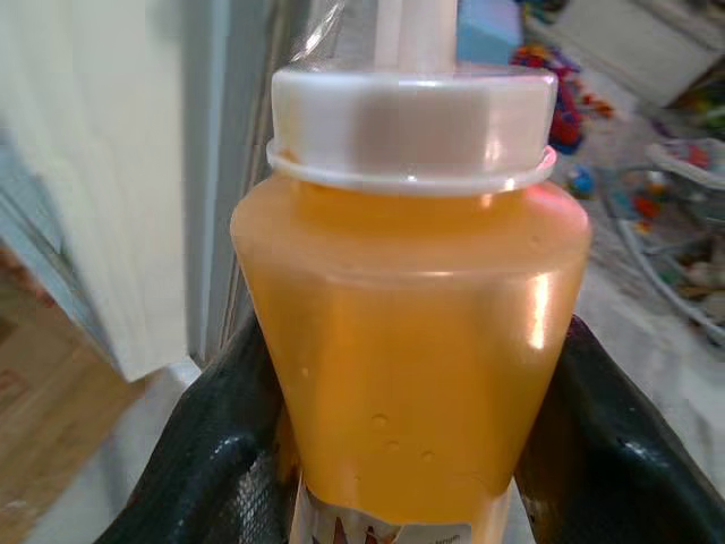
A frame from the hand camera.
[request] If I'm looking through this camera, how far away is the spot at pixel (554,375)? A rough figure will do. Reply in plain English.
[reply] The spot at pixel (554,375) sits 6 centimeters from the camera.
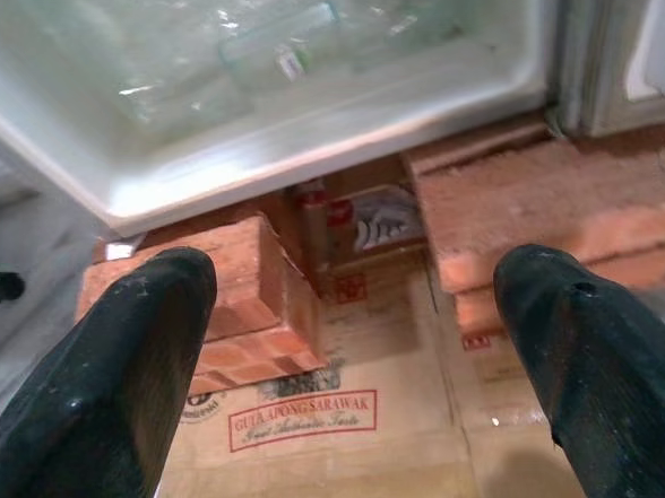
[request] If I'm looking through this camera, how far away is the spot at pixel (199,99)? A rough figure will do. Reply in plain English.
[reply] The spot at pixel (199,99) sits 44 centimeters from the camera.
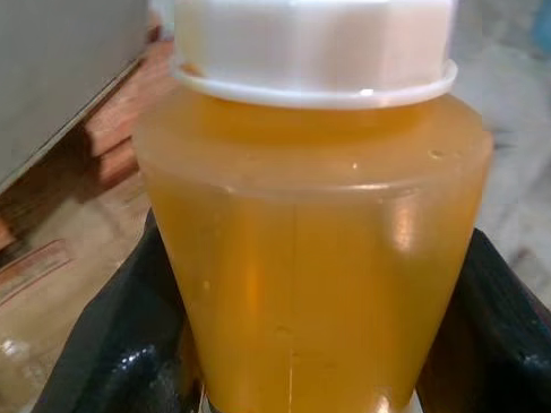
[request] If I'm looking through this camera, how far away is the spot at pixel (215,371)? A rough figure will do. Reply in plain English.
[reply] The spot at pixel (215,371) sits 6 centimeters from the camera.
